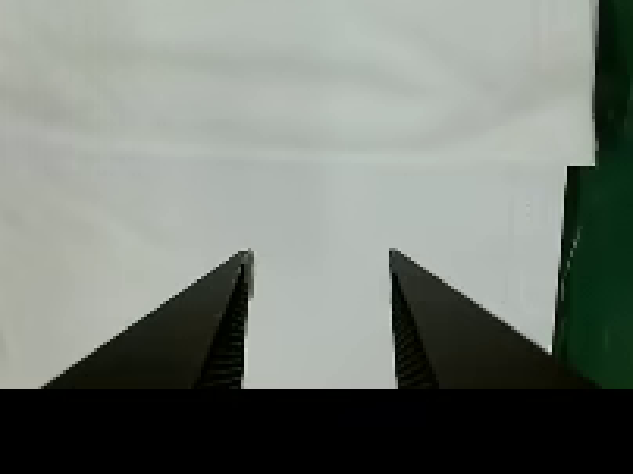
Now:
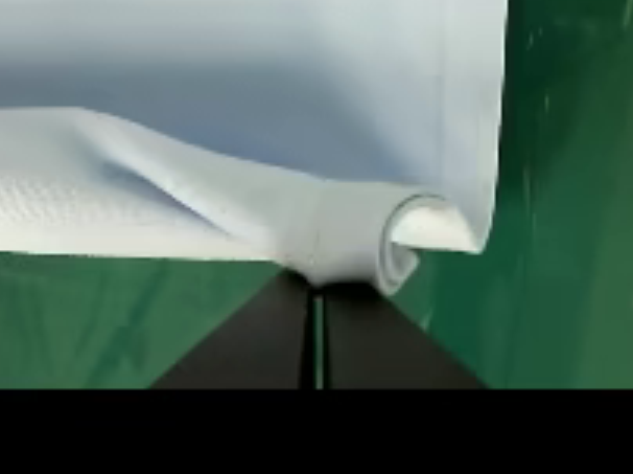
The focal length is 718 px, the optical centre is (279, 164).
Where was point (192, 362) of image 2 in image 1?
on the gripper
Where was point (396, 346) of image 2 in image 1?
on the gripper
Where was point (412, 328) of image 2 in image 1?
on the gripper
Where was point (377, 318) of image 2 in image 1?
on the gripper
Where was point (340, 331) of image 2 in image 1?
on the gripper
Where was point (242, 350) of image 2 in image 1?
on the gripper
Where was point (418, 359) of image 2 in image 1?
on the gripper
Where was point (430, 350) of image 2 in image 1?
on the gripper
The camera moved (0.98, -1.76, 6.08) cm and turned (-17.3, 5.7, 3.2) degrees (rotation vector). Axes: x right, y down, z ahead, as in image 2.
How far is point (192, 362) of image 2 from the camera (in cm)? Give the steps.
Same point in image 1: it moves with the camera, so can't triangulate
Depth by eye ≈ 11.1 cm
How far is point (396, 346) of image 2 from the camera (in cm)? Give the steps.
Same point in image 1: it moves with the camera, so can't triangulate
Depth by eye ≈ 11.5 cm
